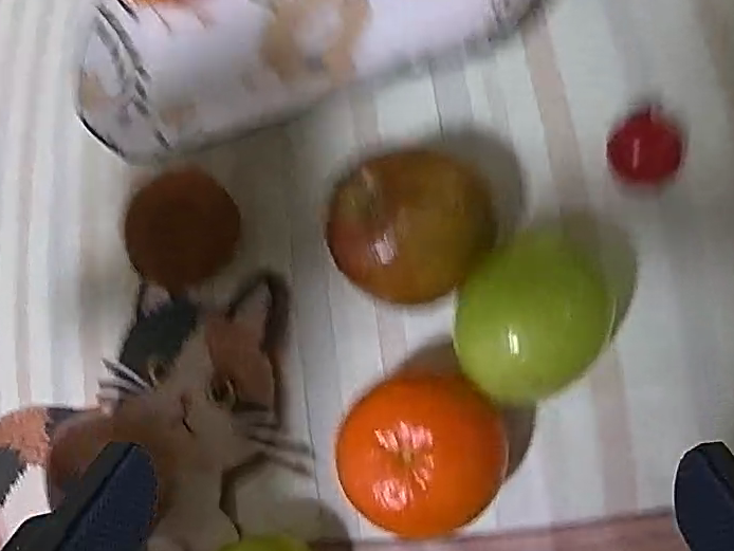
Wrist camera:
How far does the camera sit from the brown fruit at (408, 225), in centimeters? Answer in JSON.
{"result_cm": 22.5}
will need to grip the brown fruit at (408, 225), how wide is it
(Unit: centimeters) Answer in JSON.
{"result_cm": 5.9}
